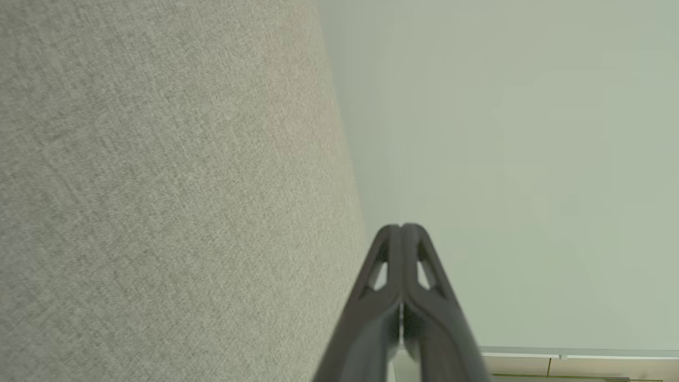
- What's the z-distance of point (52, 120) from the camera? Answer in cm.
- 14.0 cm
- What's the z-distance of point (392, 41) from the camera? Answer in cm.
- 68.7 cm
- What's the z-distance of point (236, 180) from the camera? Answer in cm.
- 22.3 cm
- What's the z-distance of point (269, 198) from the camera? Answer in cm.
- 25.3 cm
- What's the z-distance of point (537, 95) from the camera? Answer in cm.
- 66.4 cm
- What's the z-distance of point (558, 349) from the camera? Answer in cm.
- 88.8 cm
